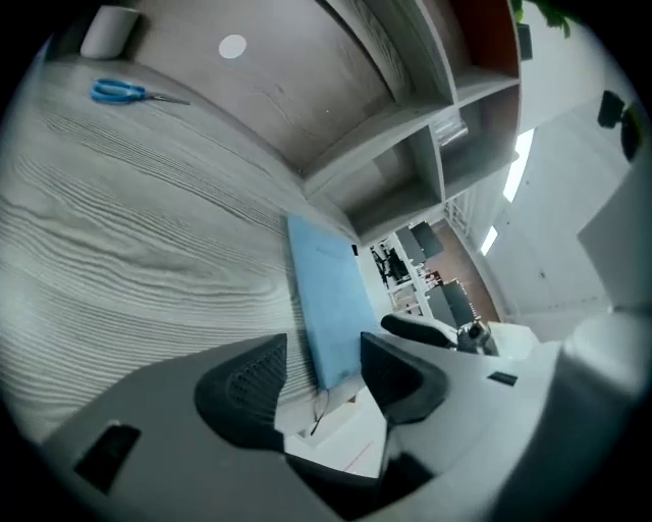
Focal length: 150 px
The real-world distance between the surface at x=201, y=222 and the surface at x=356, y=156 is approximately 11 in.
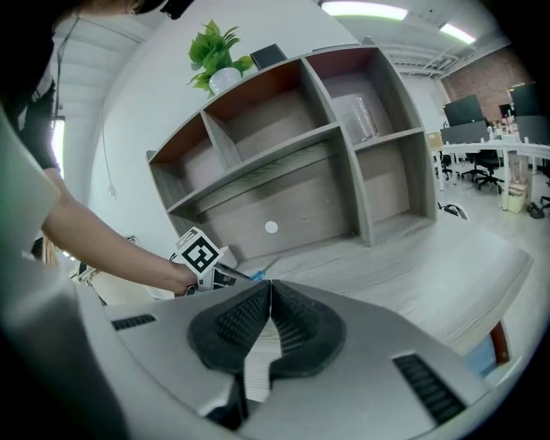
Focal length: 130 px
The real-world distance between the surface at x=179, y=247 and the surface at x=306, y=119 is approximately 20 in.
